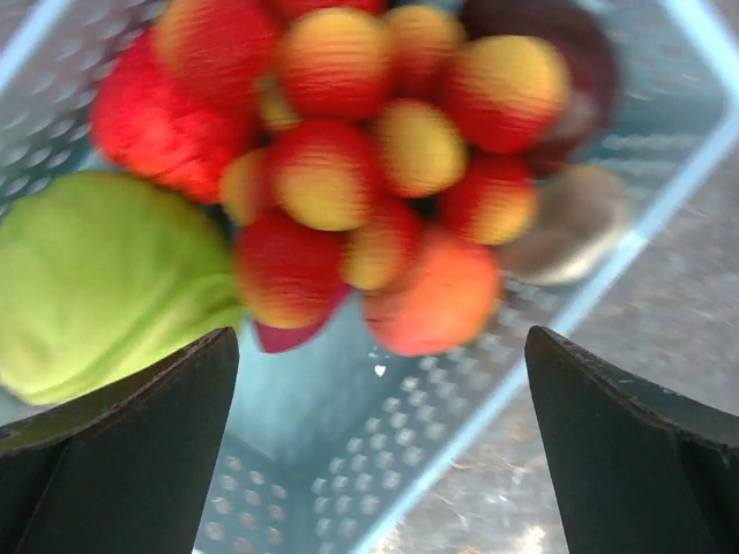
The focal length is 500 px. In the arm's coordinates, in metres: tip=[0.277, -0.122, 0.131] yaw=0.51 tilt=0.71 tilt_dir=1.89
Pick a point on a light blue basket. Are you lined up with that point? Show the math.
Light blue basket: at (687, 139)
Going straight down, the gripper lands at: (346, 272)
Offset right in the picture ≈ 0.139 m
Offset up in the picture ≈ 0.064 m
Picture right, in the arm's axes = (cos(yaw), sin(yaw)) = (cos(0.51), sin(0.51)) = (0.873, 0.488)
Picture up, in the arm's axes = (-sin(yaw), cos(yaw)) = (-0.488, 0.873)
Move = offset right × picture right + offset up × picture up = 0.139 × (0.873, 0.488) + 0.064 × (-0.488, 0.873) = (0.090, 0.124) m
Target = tip + move = (0.277, -0.122) + (0.090, 0.124) = (0.367, 0.002) m
Length of the move = √(0.090² + 0.124²) = 0.153 m
Lined up (within 0.02 m)? 0.153 ≥ 0.02, so no
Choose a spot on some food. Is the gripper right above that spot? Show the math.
Food: at (352, 173)
Going straight down, the gripper lands at: (346, 272)
Offset right in the picture ≈ -0.005 m
Offset up in the picture ≈ 0.050 m
Picture right, in the arm's axes = (cos(yaw), sin(yaw)) = (cos(0.51), sin(0.51)) = (0.873, 0.488)
Picture up, in the arm's axes = (-sin(yaw), cos(yaw)) = (-0.488, 0.873)
Move = offset right × picture right + offset up × picture up = -0.005 × (0.873, 0.488) + 0.050 × (-0.488, 0.873) = (-0.029, 0.041) m
Target = tip + move = (0.277, -0.122) + (-0.029, 0.041) = (0.248, -0.081) m
Length of the move = √((-0.029)² + 0.041²) = 0.050 m
Lined up (within 0.02 m)? 0.050 ≥ 0.02, so no
